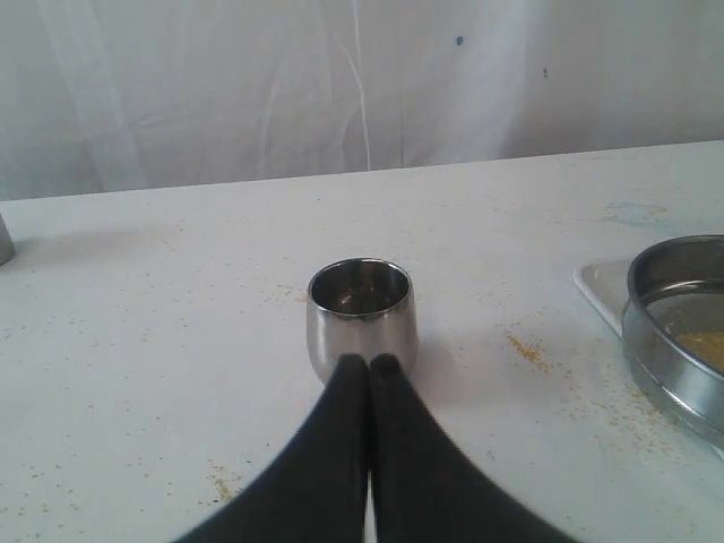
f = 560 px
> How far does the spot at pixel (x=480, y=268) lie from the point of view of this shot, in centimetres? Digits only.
50.4
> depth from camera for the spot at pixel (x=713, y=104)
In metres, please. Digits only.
0.763
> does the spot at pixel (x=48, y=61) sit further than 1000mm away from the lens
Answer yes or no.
No
